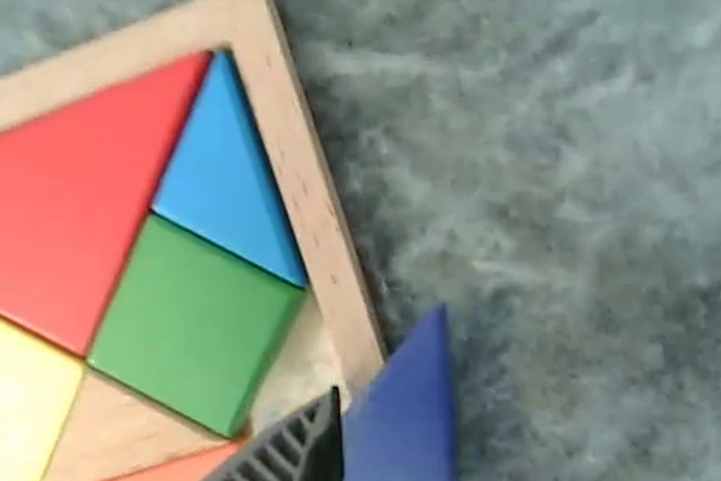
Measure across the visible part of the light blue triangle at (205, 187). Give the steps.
Physical size ≈ 2.5 cm
Opposite edges: (152, 206), (269, 166)
Size in the image = √((269 - 152)² + (206 - 166)²) = 124 px
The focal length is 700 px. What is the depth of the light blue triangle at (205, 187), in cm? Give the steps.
Distance from the camera = focal length × physical size / size in the image = 700 × 2.5 / 124 = 14.1 cm
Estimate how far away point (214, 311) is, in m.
0.144
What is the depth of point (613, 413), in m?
0.146
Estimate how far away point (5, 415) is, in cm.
15.2
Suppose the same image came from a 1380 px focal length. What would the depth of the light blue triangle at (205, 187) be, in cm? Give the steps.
Distance from the camera = focal length × physical size / size in the image = 1380 × 2.5 / 124 = 27.8 cm
